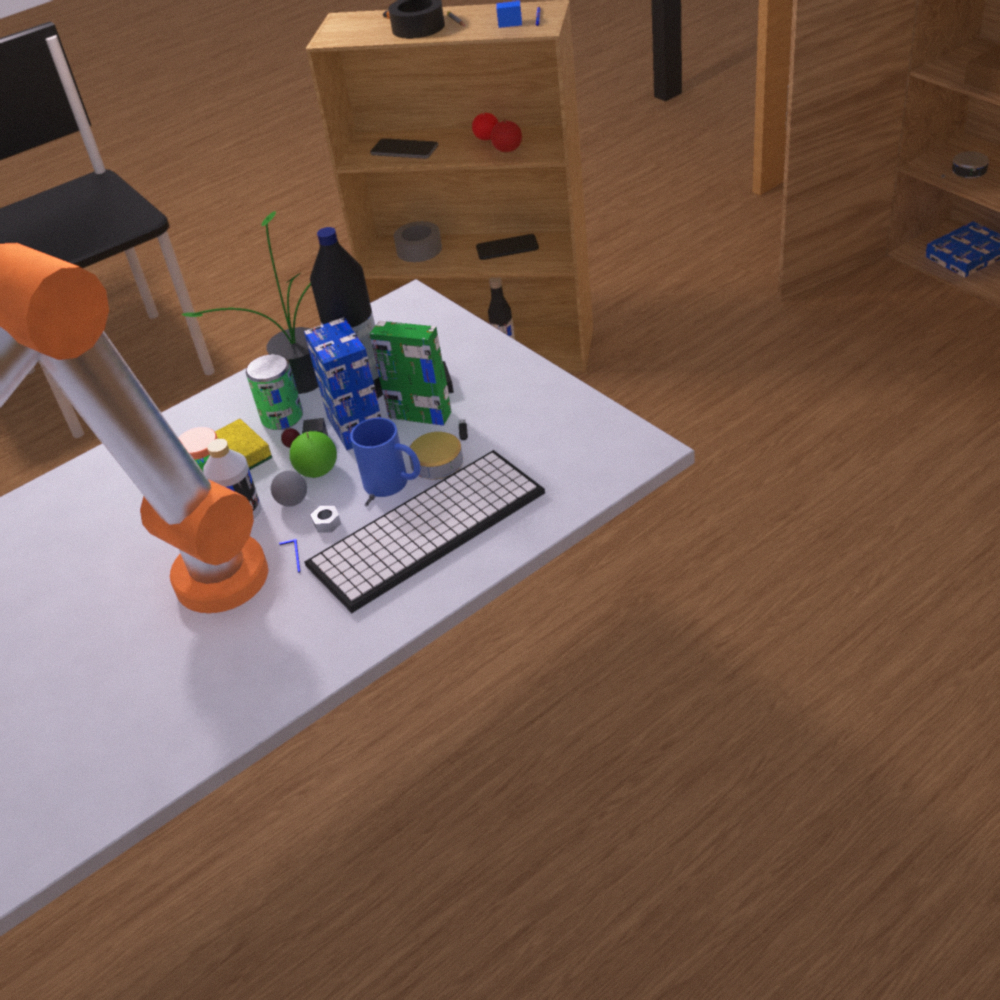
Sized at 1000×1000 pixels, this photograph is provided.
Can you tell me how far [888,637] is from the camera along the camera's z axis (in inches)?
91.37

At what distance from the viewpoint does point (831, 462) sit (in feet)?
8.866

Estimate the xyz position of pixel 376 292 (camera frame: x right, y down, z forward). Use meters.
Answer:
(-0.319, -0.537, 3.093)

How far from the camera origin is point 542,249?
2951mm

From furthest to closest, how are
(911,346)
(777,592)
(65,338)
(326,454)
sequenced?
(911,346) > (777,592) > (326,454) > (65,338)

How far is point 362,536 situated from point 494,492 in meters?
0.213

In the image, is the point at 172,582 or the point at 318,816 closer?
the point at 172,582

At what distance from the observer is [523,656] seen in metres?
2.389

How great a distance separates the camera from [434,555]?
1.753 metres

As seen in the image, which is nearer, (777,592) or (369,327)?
(369,327)

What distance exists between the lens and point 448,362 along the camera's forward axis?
2.125m

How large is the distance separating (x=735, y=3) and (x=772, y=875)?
376.0 cm

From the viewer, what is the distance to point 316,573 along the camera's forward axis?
69.06 inches

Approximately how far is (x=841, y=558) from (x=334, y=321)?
1195 mm

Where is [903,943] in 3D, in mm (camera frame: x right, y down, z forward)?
(633, 696, 1877)

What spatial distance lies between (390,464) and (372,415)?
0.143m

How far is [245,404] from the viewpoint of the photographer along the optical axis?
2.101 metres
